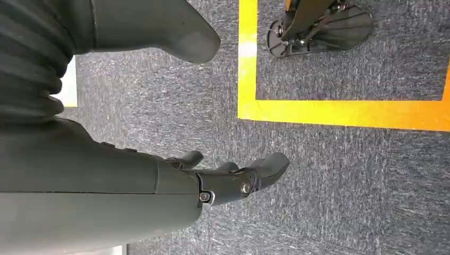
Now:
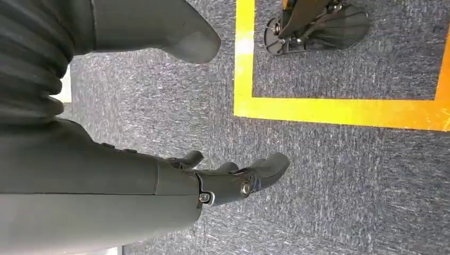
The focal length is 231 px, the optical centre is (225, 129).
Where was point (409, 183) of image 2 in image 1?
[417, 186]
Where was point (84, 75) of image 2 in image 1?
[89, 80]
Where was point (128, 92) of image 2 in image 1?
[132, 96]
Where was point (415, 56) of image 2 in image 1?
[421, 55]
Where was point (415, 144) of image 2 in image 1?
[423, 146]
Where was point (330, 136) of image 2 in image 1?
[336, 138]
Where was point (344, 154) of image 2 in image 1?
[349, 156]
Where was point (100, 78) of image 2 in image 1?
[105, 83]
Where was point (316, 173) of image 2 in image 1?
[321, 176]
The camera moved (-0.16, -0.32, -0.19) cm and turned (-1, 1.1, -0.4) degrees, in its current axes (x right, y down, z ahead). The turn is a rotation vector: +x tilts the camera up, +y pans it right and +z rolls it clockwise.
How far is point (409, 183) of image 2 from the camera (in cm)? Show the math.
In image 1: (417, 186)
Lens distortion: small
With the camera's turn undone = (417, 186) rotated by (1, -1.1, 0.4) degrees = (408, 182)
Parallax in x = 408 - 409 = -1 px, too small to triangulate
Depth by eye ≈ 49.4 cm
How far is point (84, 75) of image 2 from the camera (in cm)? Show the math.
In image 1: (89, 80)
Lens distortion: small
With the camera's turn undone = (89, 80) rotated by (1, -1.1, 0.4) degrees = (83, 74)
Parallax in x = 83 - 84 = -1 px, too small to triangulate
Depth by eye ≈ 118.6 cm
